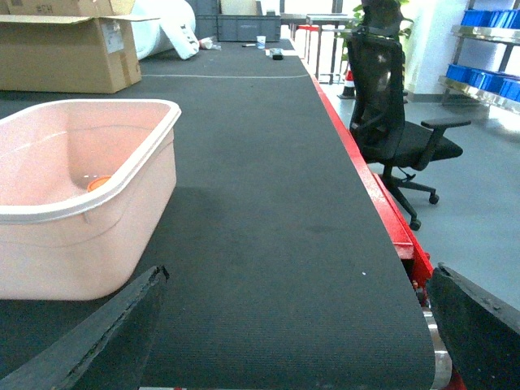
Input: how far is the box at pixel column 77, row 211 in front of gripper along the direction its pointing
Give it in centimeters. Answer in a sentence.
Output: To be level with the box at pixel column 77, row 211, the gripper must still advance 14.5 cm.
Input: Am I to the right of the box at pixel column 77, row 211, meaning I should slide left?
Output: yes
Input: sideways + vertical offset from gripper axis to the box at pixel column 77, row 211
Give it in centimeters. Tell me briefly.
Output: You'd move 16.3 cm left and 6.7 cm down.
